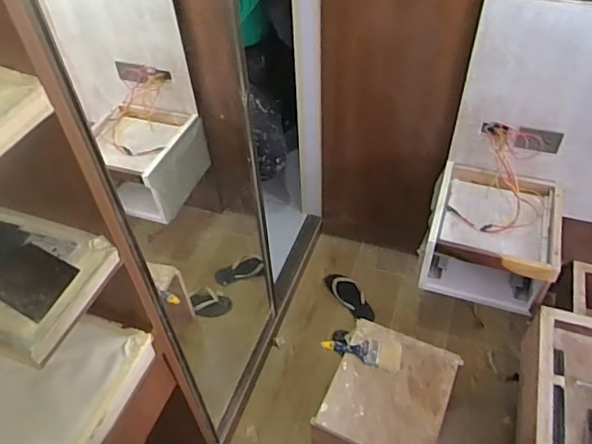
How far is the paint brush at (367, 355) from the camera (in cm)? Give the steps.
Edge pixels: (321, 346), (401, 356)
True size across the view ~ 23.5 cm
Apparent size = sqrt((401 - 321)**2 + (356 - 346)**2) = 81 px
Focal length ~ 510 px
Depth = focal length * true size / apparent size = 510 * 23.5 / 81 = 148.0 cm
